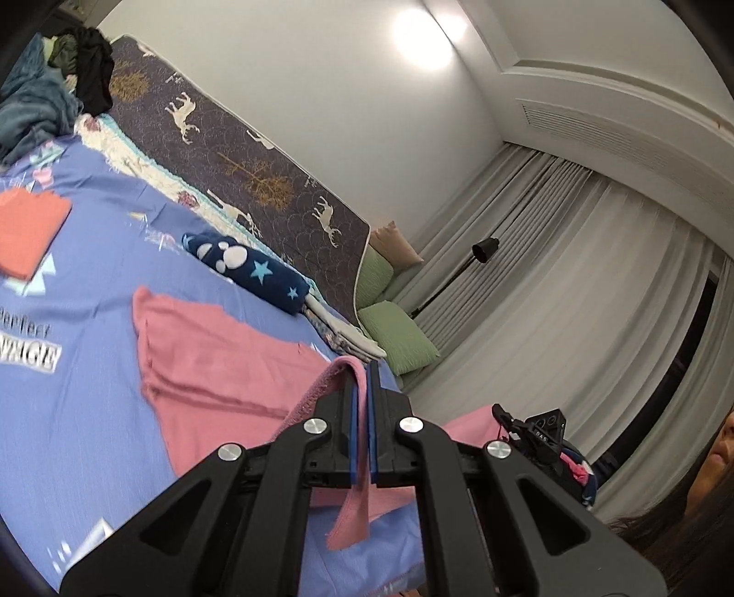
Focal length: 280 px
Operator: What's the range from the camera to the spot at <335, 96>? (in meters)
Robot: 1.33
Operator: How much farther into the scene does the spot at <518, 105> lie than the spot at <152, 371>? (in meters)
Robot: 1.25
Operator: Can you tell how far the spot at <421, 231> is from the camera? (in meters)
Robot: 2.17
